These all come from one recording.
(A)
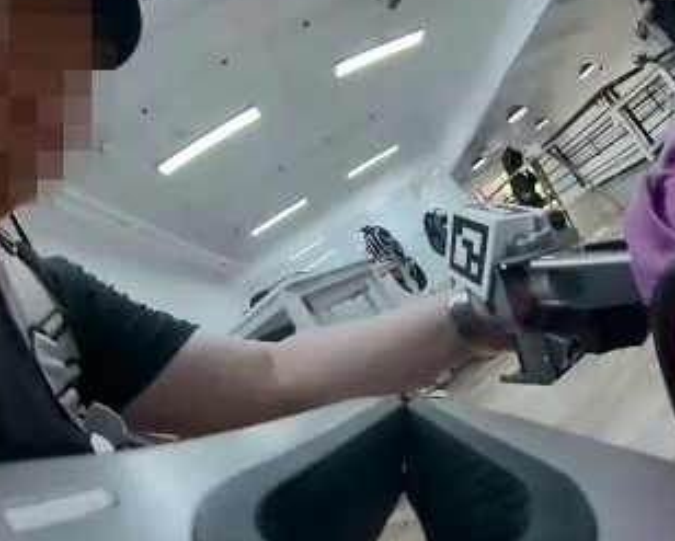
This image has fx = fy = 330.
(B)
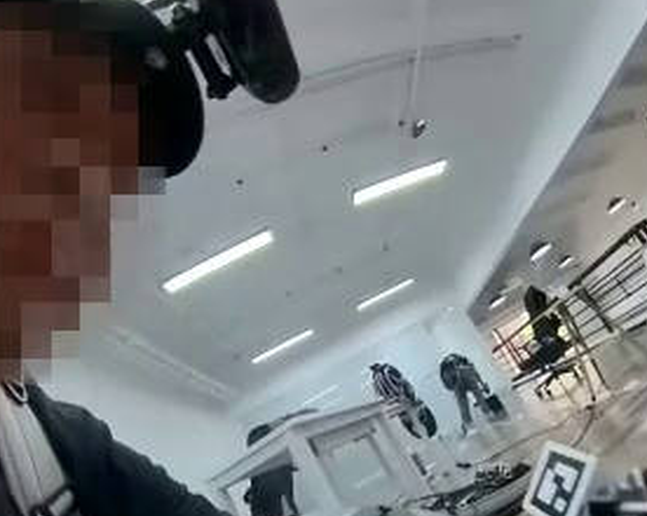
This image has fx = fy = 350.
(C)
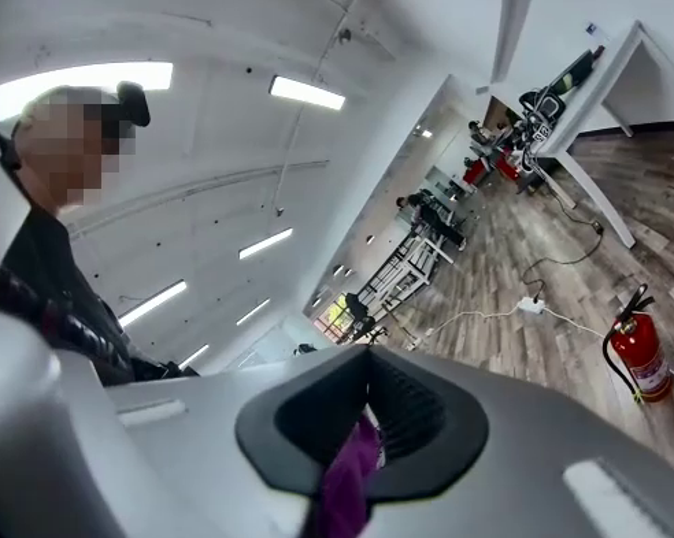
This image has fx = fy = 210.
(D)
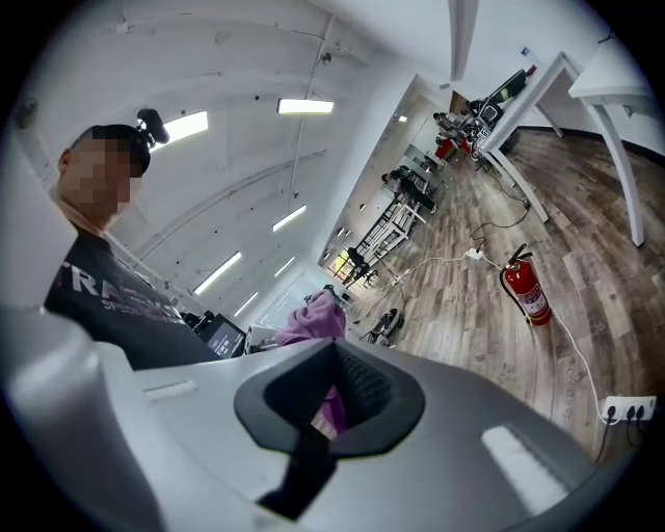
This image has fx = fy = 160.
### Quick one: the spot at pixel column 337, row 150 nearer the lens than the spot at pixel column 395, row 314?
nope

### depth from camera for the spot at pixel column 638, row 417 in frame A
I'd say 0.45 m.

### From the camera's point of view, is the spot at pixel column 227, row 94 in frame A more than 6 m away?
nope

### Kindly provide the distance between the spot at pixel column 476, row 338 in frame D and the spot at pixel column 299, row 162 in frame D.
approx 4.41 m

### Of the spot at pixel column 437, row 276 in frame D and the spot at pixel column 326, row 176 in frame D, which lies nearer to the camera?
the spot at pixel column 437, row 276 in frame D

